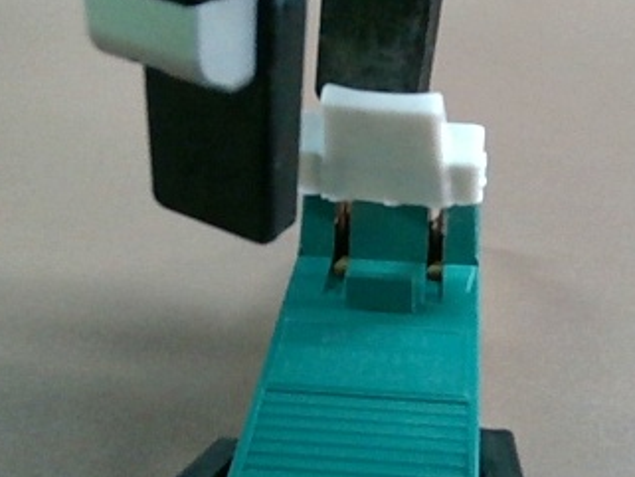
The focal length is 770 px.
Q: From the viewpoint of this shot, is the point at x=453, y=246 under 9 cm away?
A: no
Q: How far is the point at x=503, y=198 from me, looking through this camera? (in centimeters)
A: 25.1
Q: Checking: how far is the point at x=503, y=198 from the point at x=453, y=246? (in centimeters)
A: 8.8
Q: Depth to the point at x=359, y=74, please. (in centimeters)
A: 15.6
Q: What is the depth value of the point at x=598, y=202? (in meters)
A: 0.247
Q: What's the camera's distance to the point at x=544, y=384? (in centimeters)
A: 18.2
